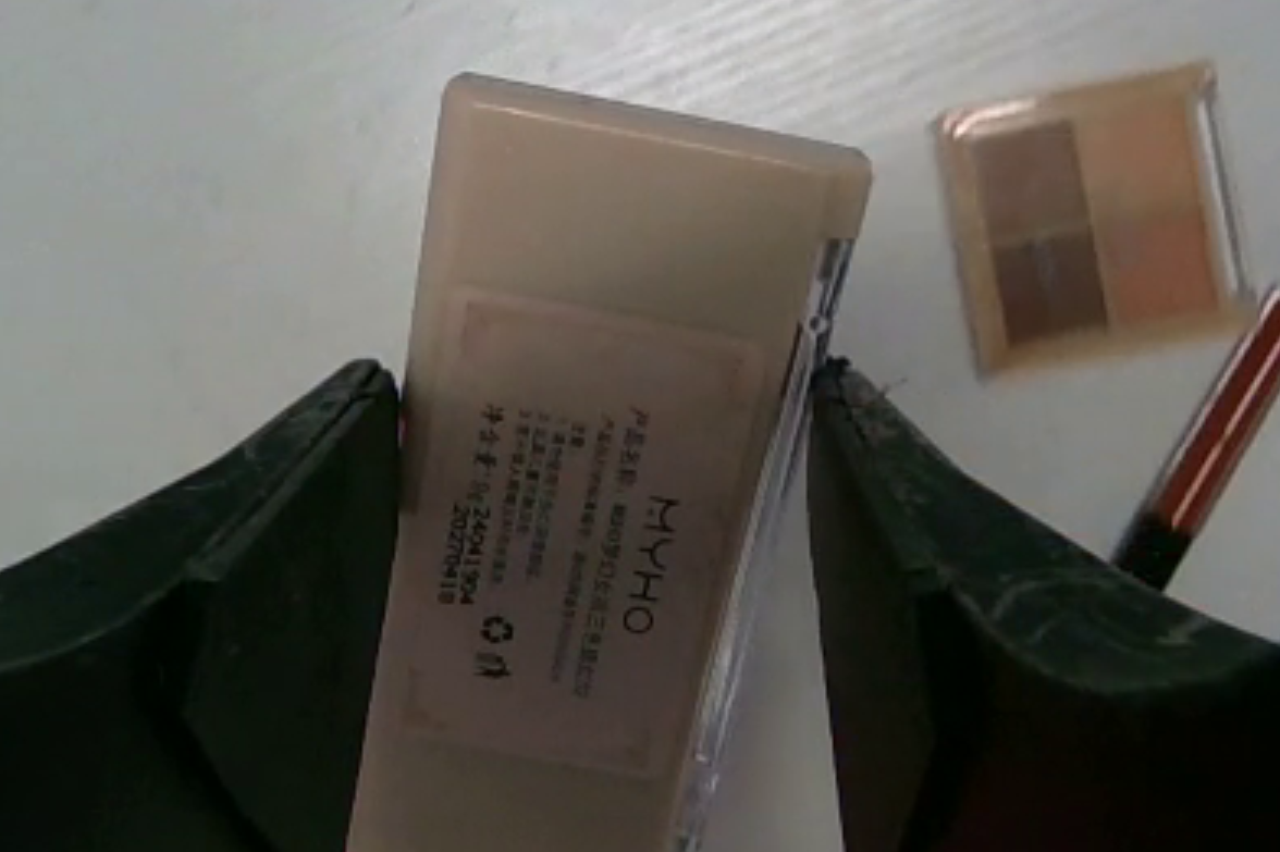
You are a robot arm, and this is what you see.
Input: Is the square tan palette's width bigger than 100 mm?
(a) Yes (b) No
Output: b
